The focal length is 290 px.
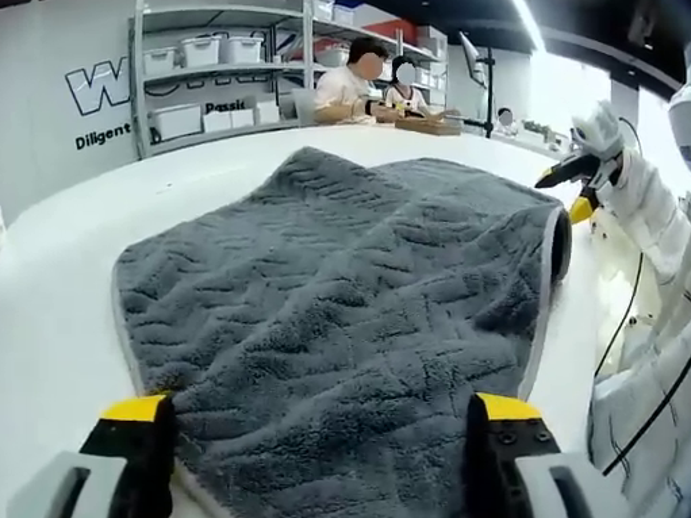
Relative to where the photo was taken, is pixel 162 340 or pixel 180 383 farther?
pixel 162 340

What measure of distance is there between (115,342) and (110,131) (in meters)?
2.68

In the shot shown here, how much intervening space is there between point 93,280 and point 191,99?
277.2 cm

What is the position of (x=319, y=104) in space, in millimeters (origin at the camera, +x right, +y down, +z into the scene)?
(-131, -903, 1496)

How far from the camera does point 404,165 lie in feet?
1.68

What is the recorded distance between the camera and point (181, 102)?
2.07 meters

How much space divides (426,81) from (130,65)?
4.04 metres

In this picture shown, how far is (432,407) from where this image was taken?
0.11 metres

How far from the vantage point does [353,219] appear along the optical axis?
26.1 cm

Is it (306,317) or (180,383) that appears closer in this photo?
(180,383)

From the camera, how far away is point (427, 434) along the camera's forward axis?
0.322ft

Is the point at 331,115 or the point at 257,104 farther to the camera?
the point at 257,104

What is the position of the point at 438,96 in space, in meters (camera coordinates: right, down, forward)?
(1.718, -2.883, 4.317)

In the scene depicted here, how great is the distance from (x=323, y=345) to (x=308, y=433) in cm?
5.0

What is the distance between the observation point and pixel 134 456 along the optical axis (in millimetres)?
50

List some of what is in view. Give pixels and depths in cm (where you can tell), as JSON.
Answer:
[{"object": "white table", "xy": [29, 315]}, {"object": "towel", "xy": [340, 342], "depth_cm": 14.2}]

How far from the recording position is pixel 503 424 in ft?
0.25

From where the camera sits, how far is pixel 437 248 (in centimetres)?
20.7
